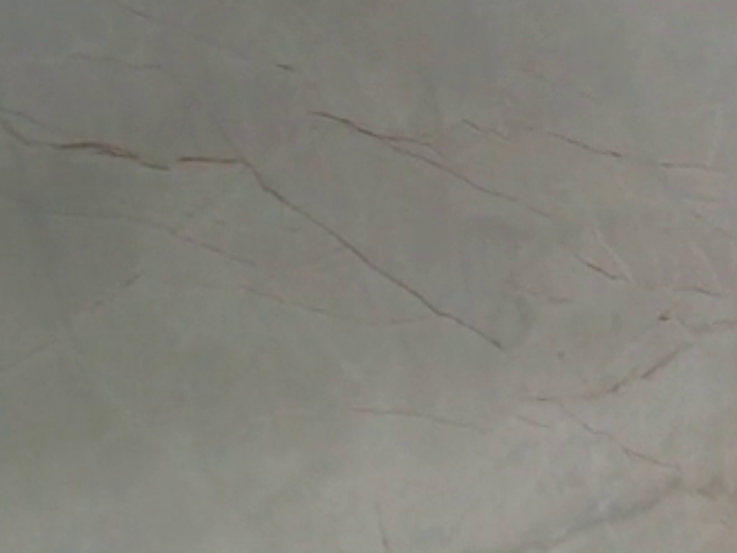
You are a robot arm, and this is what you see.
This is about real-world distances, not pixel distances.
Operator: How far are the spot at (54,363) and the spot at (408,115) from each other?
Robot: 73 millimeters
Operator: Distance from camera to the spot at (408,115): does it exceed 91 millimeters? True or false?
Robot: True
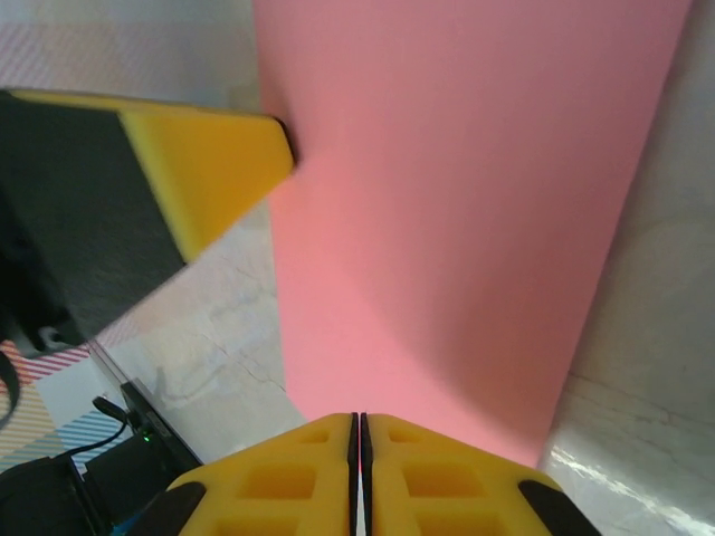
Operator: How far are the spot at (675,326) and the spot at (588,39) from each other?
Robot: 45 millimeters
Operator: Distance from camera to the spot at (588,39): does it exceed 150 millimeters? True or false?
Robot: False
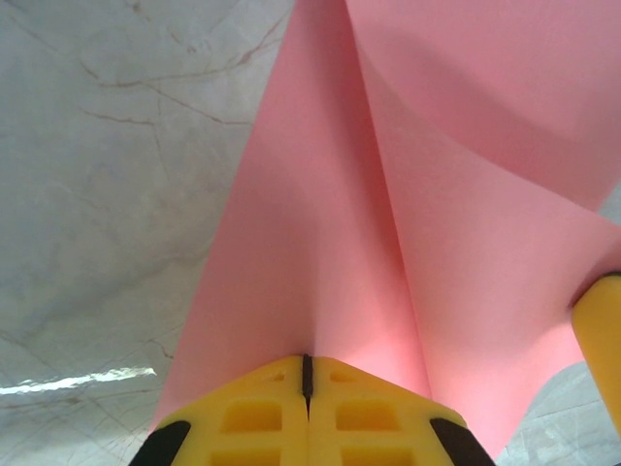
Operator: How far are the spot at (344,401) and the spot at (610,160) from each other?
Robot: 93 millimeters
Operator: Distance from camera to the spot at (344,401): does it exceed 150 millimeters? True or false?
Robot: False
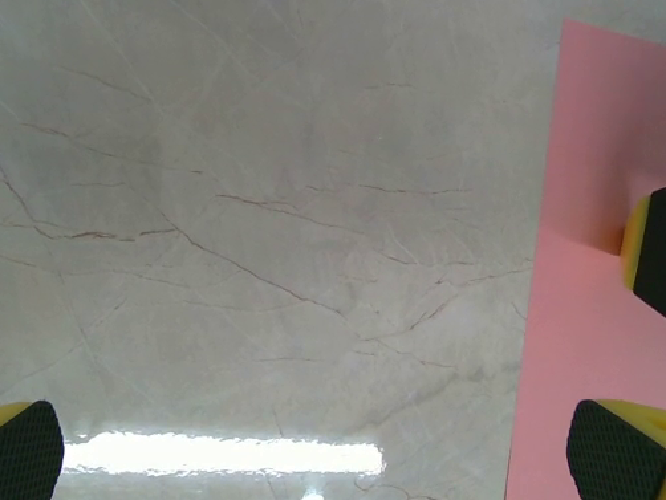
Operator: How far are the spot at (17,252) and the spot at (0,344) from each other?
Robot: 25 millimeters
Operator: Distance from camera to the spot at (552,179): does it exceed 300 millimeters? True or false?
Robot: False
